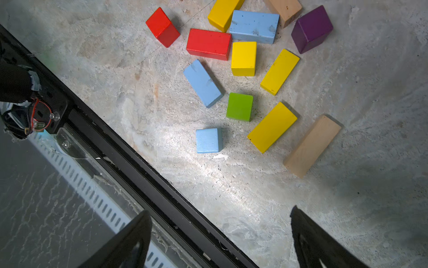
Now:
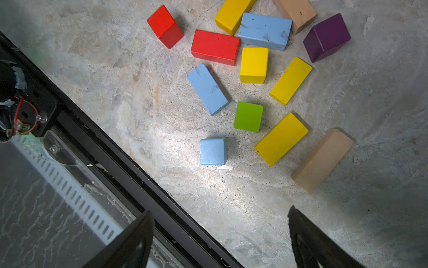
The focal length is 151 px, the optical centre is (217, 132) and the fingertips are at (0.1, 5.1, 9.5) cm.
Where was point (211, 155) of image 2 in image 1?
[206, 144]
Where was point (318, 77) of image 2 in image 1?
[307, 67]
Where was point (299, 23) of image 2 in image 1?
[285, 17]
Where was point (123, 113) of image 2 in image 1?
[127, 109]
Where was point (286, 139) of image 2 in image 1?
[276, 127]
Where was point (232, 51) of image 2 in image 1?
[224, 47]
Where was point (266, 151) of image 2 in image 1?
[258, 140]
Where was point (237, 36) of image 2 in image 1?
[228, 32]
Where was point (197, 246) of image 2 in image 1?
[197, 231]
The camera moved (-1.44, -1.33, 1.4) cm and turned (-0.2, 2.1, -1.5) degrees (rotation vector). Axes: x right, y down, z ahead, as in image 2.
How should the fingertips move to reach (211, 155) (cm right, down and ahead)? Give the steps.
In image 1: (206, 144)
Lens distortion: small
Without the rotation = (206, 144) rotated by (0.2, -2.1, 1.5) degrees = (200, 143)
Parallax in y = 143 - 155 = -12 px
Pixels from centre = 143 - 132 = 11 px
Depth = (focal length · move down - pixels from centre · move ahead) / parallax = (151 · (-1.33) - 11 · 1.4) / (-12) = (-200.83 - 15.4) / (-12) = -216.23 / (-12) = 18.0 cm
Right of the camera ≈ -0.8 cm
Down from the camera ≈ 2.6 cm
Offset = (right, down, depth) - fingertips = (-0.8, 2.6, 18.0) - (0.1, 5.1, 9.5) = (-0.9, -2.5, 8.5) cm
Between the fingers? no
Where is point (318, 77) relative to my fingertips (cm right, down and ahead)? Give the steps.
In image 1: (307, 67)
Lens distortion: small
Without the rotation = (307, 67) rotated by (0.2, -2.1, 1.5) degrees = (301, 70)
Parallax in x = 301 - 318 = -17 px
Pixels from centre = 301 - 217 = 84 px
Depth = (focal length · move right - pixels from centre · move ahead) / parallax = (151 · (-1.44) - 84 · 1.4) / (-17) = (-217.44 - 117.6) / (-17) = -335.04 / (-17) = 19.7 cm
Right of the camera ≈ 13.3 cm
Down from the camera ≈ -6.7 cm
Offset = (right, down, depth) - fingertips = (13.3, -6.7, 19.7) - (0.1, 5.1, 9.5) = (13.2, -11.8, 10.2) cm
Between the fingers? no
